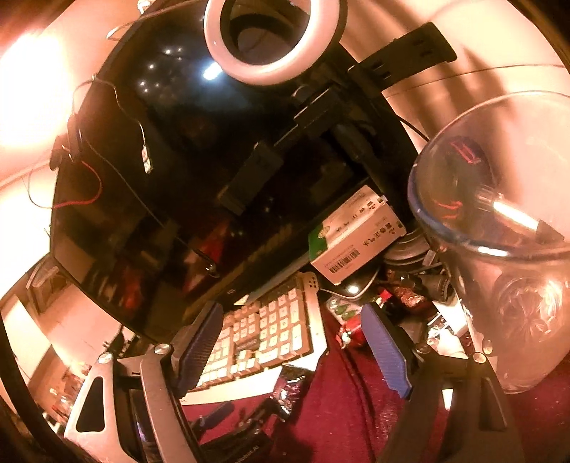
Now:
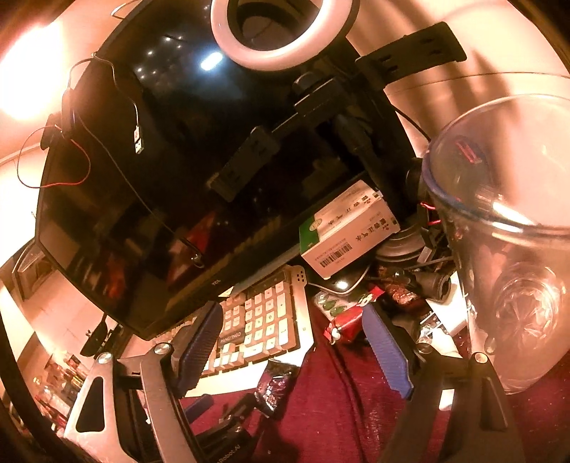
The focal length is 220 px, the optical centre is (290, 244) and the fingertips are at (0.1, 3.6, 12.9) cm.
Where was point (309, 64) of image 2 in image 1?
[304, 76]
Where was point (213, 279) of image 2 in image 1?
[228, 288]
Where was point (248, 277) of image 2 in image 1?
[262, 285]
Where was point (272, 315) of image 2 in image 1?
[286, 322]
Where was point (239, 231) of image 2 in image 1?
[252, 240]
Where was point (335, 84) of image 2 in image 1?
[332, 94]
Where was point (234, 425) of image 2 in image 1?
[253, 428]
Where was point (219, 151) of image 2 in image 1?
[227, 163]
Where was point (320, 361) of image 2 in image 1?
[332, 364]
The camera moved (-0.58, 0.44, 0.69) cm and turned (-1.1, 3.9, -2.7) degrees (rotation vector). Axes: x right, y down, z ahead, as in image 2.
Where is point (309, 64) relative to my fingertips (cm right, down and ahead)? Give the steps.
Same point in image 1: (304, 76)
Lens distortion: too large to triangulate
Depth ≈ 13.5 cm
Right of the camera ≈ 1.5 cm
Down from the camera ≈ -14.8 cm
From the fingertips = (right, down, depth) - fingertips = (1.5, -14.8, 13.5) - (0.1, 3.6, 12.9) = (1.4, -18.4, 0.6) cm
If I closed now, would that point be between the fingertips? no
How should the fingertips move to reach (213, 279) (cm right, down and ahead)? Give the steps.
Same point in image 1: (228, 288)
Lens distortion: small
Without the rotation = (228, 288) rotated by (1.1, -3.9, 2.7) degrees = (210, 281)
Shift in x = 210 - 213 = -3 px, too small to triangulate
Depth ≈ 34.7 cm
Right of the camera ≈ -12.8 cm
Down from the camera ≈ 5.8 cm
From the fingertips = (right, down, depth) - fingertips = (-12.8, 5.8, 34.7) - (0.1, 3.6, 12.9) = (-12.9, 2.2, 21.8) cm
If I closed now, would that point be between the fingertips? no
